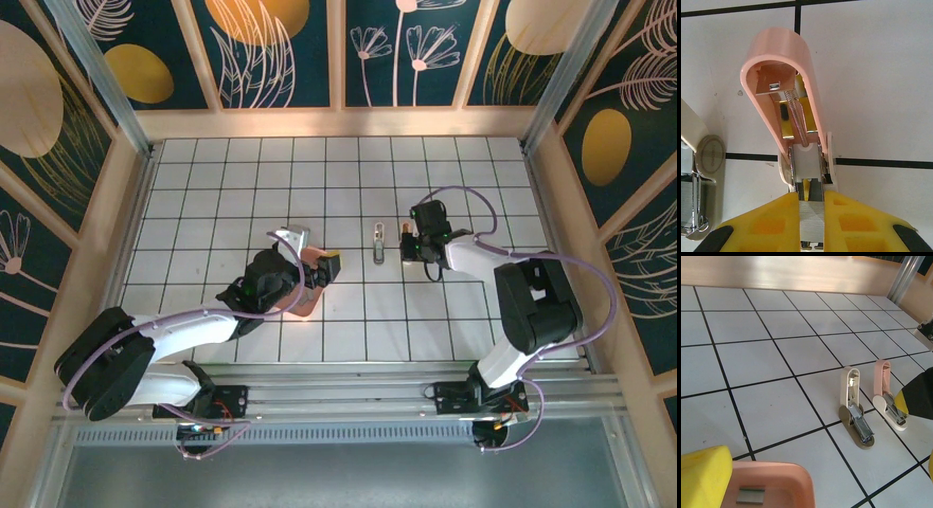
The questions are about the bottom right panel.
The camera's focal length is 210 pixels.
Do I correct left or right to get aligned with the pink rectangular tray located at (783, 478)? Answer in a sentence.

Horizontally, the pink rectangular tray located at (783, 478) is offset from the gripper to the left.

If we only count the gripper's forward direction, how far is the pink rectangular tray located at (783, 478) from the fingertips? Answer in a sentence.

The pink rectangular tray located at (783, 478) lies ahead of the gripper tips, along the gripper axis, by 74 millimetres.

